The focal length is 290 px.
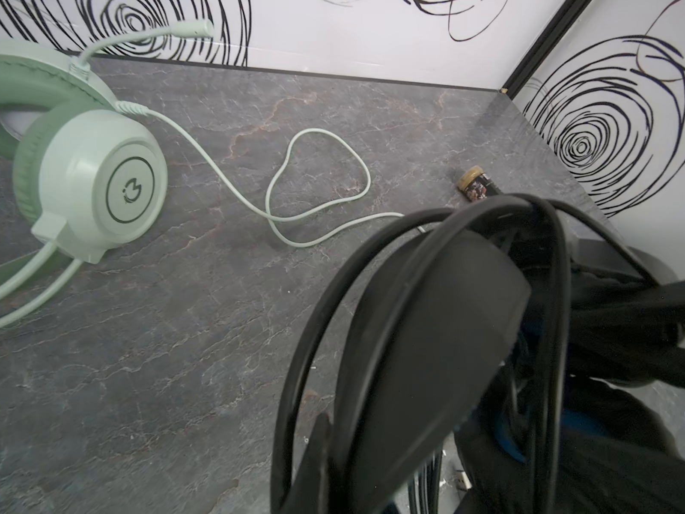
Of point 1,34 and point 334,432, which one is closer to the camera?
point 334,432

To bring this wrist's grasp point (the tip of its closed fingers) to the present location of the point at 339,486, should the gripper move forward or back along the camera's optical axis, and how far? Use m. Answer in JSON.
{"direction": "back", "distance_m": 0.026}

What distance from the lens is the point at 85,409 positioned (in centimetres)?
19.8

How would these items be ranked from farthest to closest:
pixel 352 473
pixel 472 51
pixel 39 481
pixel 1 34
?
pixel 472 51
pixel 1 34
pixel 39 481
pixel 352 473

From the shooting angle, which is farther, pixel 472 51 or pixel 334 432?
pixel 472 51

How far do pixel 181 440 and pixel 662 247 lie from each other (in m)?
0.780

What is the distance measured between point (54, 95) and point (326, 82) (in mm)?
363

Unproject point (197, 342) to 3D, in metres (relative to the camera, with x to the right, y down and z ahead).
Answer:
(-0.122, 0.067, 0.239)

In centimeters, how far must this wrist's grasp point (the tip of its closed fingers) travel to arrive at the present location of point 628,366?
14.3

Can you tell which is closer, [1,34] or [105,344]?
[105,344]

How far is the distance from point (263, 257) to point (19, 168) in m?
0.176

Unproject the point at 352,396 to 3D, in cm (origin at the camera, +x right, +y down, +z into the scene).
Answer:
(0.2, 3.1, 6.8)

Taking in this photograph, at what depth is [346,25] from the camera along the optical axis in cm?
47.6

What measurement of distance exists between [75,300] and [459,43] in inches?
27.80

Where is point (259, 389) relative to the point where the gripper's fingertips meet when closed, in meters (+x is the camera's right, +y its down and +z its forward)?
(-0.067, 0.051, 0.142)

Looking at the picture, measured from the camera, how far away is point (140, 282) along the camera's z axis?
0.248 m

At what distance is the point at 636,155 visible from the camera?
1.763ft

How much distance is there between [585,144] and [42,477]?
889mm

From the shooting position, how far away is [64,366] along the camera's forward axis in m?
0.206

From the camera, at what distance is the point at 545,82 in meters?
0.656

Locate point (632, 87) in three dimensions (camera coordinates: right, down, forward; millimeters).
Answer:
(529, -290, 531)

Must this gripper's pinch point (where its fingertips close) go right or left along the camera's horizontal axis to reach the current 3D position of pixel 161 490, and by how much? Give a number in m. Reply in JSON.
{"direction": "left", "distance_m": 0.121}

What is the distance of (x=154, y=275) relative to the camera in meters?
0.254

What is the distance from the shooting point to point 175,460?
0.199m

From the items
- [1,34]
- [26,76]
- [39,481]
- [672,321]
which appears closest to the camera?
[672,321]

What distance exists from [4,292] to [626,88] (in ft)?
2.884

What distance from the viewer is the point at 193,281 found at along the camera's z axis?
26.2 centimetres
